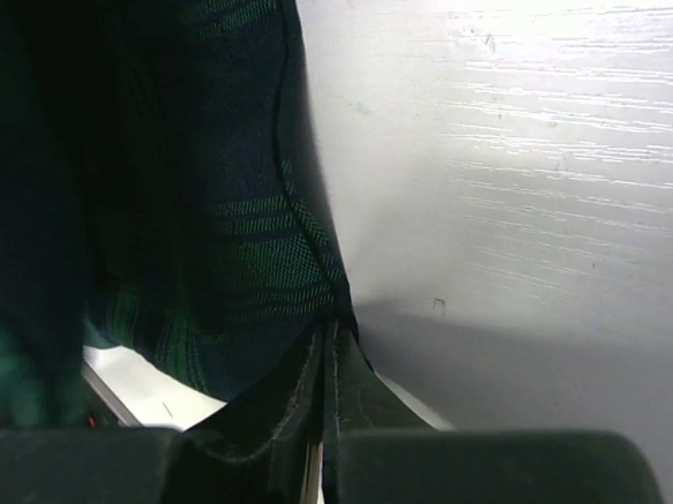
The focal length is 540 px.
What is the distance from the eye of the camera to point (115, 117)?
16.3 cm

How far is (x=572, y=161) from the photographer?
8.2 cm

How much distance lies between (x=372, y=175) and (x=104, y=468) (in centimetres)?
9.3

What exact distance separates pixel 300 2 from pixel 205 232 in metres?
0.073

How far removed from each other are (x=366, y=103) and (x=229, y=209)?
55 mm

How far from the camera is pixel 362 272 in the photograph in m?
0.131

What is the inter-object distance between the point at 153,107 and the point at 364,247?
76 mm

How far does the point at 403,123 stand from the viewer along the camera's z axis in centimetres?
10.5

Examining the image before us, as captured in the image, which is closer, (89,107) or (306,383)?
(306,383)

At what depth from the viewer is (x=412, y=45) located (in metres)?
0.097

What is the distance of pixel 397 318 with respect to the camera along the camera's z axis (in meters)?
0.128

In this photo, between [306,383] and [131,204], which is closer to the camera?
[306,383]

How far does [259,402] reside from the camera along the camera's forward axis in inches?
3.47

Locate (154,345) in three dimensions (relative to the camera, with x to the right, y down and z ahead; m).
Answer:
(-0.067, 0.035, 0.194)

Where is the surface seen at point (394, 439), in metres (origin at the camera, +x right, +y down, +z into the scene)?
(0.004, 0.012, 0.032)

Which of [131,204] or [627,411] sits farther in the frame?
[131,204]

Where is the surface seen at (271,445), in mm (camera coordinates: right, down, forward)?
(-8, 25, 67)

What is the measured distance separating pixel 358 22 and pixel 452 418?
93 mm

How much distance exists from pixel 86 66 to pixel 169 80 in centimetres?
3.4

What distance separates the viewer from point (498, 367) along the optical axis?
0.360 feet

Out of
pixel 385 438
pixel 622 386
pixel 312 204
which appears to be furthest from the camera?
pixel 312 204

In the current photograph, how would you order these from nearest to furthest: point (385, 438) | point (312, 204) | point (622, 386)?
point (385, 438)
point (622, 386)
point (312, 204)

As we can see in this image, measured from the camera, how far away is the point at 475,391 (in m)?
0.118
